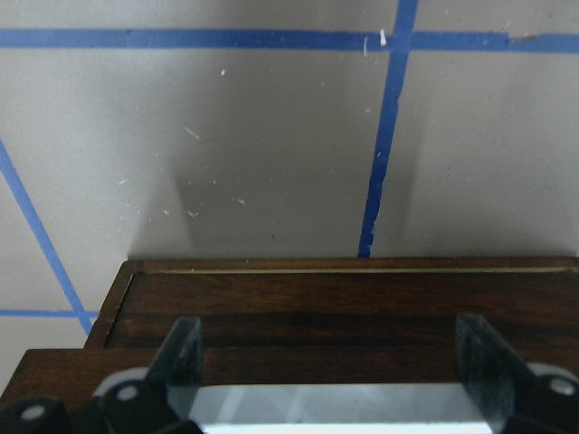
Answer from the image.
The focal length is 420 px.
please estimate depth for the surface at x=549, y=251 around 31.7 centimeters
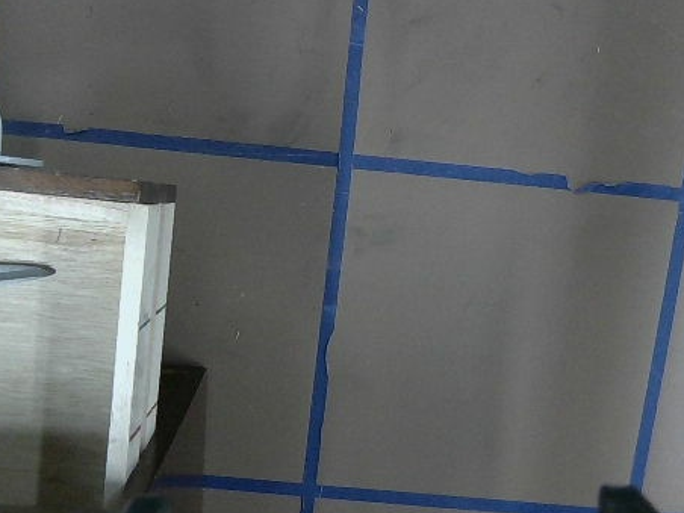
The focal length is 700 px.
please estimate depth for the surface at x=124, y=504 around 31.5 centimeters
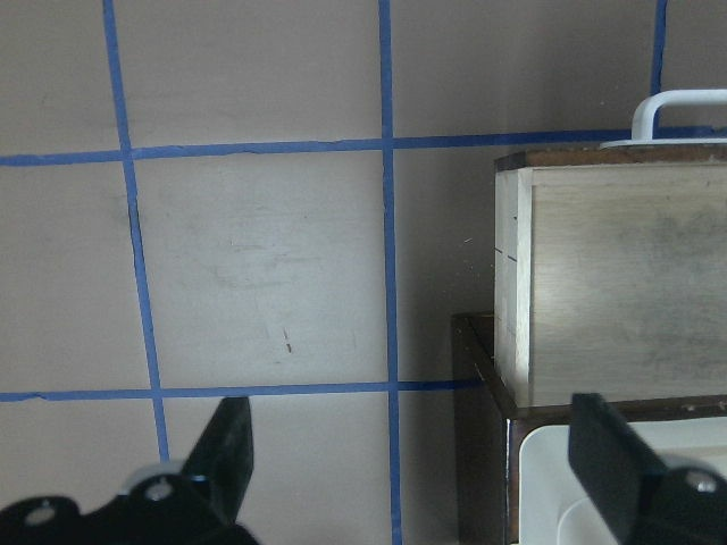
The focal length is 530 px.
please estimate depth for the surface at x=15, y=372 around 53.1 centimeters
